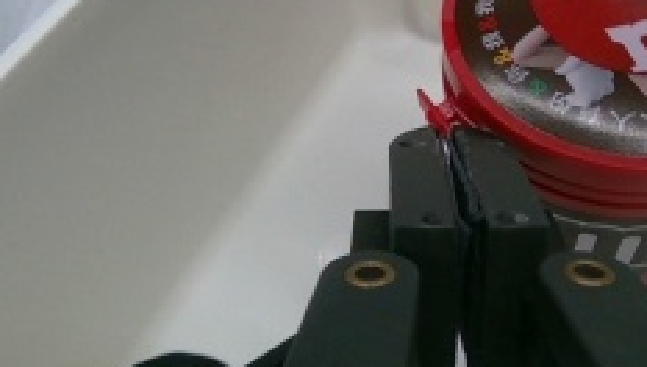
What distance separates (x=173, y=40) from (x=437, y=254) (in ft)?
0.285

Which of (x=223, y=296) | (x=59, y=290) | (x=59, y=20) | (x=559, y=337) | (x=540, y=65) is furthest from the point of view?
(x=223, y=296)

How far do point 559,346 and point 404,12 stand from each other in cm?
15.3

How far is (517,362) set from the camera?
7.8 centimetres

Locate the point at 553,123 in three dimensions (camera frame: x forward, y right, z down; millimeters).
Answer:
(79, 32, -8)

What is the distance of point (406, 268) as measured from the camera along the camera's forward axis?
7.1 cm

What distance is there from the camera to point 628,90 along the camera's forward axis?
9.1cm

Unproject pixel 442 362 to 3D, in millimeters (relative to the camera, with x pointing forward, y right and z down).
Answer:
(78, 16, 23)

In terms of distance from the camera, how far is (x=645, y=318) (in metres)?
0.060

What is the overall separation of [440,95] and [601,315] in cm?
13.4

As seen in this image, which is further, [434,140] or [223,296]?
[223,296]

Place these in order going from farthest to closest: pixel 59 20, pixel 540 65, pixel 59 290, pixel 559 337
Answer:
pixel 59 290
pixel 59 20
pixel 540 65
pixel 559 337

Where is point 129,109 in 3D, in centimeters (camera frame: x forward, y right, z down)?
(13.4, -4.0, -1.6)

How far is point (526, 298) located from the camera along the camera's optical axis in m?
0.073

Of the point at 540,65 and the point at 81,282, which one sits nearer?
the point at 540,65

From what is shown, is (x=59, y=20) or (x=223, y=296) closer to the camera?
(x=59, y=20)

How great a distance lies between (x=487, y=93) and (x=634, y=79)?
0.029 m

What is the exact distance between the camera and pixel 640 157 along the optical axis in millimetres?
87

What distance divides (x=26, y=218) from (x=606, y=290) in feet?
0.347

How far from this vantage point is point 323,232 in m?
0.174

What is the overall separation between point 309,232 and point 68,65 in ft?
0.261

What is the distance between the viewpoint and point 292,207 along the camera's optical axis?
0.180m

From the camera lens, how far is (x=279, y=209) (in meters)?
0.180
